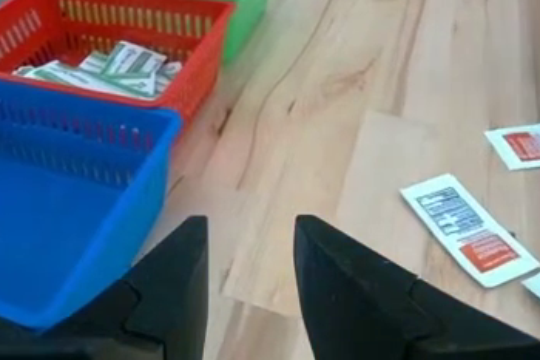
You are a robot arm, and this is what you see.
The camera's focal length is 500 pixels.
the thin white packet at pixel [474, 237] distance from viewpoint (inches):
9.2
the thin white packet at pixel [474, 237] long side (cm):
6.1
